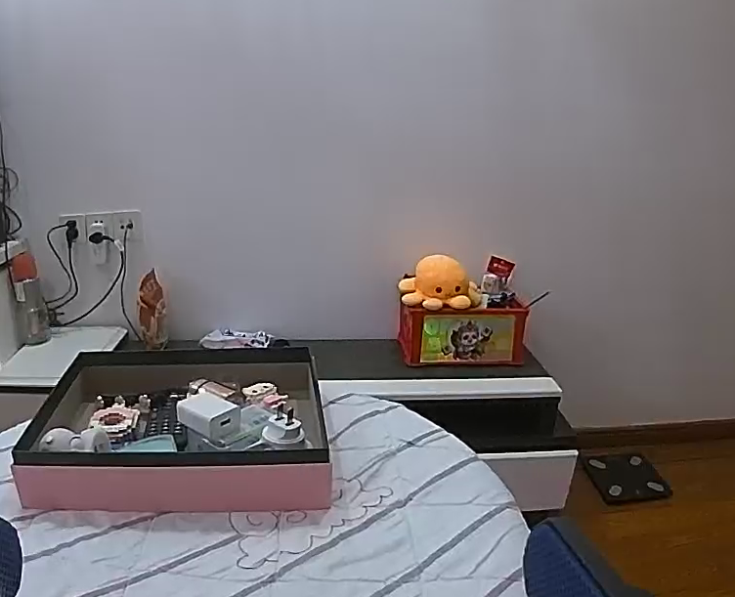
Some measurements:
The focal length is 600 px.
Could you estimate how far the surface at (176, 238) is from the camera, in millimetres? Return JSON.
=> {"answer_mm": 1655}
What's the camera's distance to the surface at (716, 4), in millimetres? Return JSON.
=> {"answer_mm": 1624}
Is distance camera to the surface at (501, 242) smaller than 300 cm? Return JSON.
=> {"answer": true}
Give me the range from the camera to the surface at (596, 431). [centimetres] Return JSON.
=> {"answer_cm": 196.8}
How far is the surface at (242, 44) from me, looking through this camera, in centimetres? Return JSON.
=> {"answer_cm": 152.8}
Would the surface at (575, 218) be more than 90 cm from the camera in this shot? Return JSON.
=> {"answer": true}
